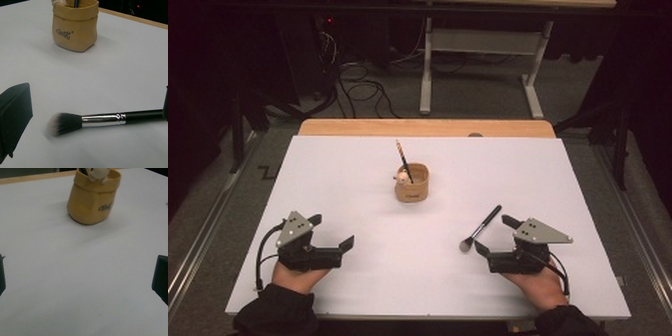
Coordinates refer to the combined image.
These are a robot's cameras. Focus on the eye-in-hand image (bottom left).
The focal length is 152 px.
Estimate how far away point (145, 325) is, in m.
0.152
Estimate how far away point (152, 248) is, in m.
0.241
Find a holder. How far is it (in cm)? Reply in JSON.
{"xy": [94, 201], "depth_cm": 23.7}
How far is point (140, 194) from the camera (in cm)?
39.5
